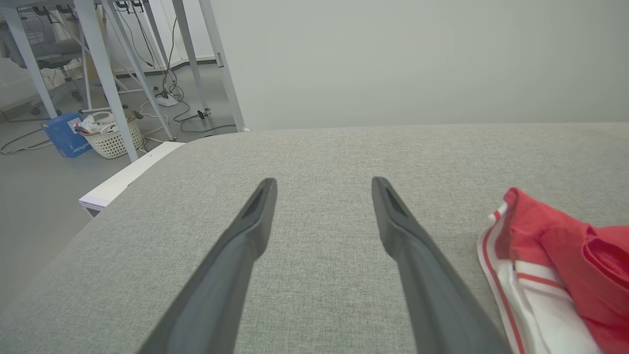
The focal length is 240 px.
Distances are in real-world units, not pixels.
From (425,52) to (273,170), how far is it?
1.481 ft

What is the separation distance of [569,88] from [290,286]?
741mm

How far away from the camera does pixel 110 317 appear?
185 millimetres

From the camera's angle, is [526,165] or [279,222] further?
[526,165]

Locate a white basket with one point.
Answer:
(115,139)

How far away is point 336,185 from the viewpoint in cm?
27.9

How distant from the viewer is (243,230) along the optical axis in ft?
0.244

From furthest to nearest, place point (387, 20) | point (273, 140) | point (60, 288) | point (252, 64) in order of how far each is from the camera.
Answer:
1. point (252, 64)
2. point (387, 20)
3. point (273, 140)
4. point (60, 288)

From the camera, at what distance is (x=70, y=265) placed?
0.776ft

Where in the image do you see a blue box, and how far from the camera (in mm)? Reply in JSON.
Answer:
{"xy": [66, 134], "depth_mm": 1193}

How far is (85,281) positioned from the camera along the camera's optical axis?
0.214m

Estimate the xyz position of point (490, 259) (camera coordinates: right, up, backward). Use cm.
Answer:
(13.4, -7.0, -17.8)

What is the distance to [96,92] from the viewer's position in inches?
79.39

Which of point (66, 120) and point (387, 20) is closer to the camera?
point (387, 20)

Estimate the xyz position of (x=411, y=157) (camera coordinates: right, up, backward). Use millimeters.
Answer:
(126, 14, -311)

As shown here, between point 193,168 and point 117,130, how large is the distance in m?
1.112

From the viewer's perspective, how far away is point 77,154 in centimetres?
127.4

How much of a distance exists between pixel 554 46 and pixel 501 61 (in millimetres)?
102

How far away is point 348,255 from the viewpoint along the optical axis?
0.205 metres
